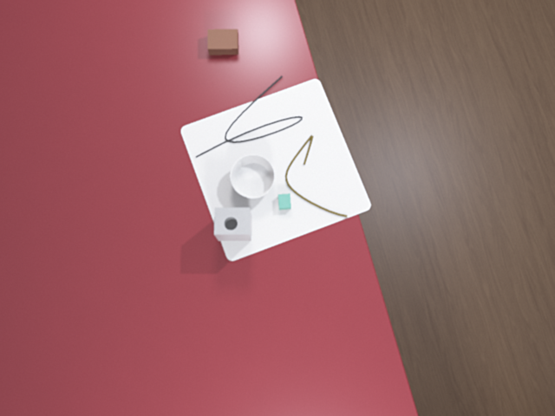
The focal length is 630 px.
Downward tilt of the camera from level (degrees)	79
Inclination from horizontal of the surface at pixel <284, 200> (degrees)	0
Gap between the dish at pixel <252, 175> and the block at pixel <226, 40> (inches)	8
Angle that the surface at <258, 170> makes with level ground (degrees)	1
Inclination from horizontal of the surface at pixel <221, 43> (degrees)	0
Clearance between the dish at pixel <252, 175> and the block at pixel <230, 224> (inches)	1
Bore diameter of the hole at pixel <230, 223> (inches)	1
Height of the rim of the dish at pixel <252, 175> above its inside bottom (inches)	1
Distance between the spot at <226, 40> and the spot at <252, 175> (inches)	10
